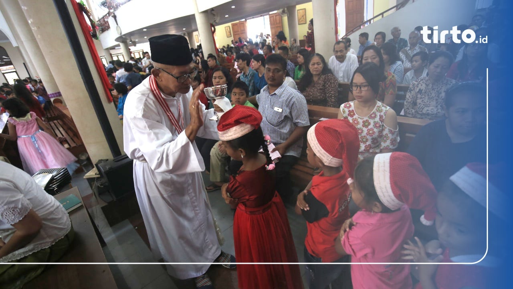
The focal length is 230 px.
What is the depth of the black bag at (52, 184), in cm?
192.7
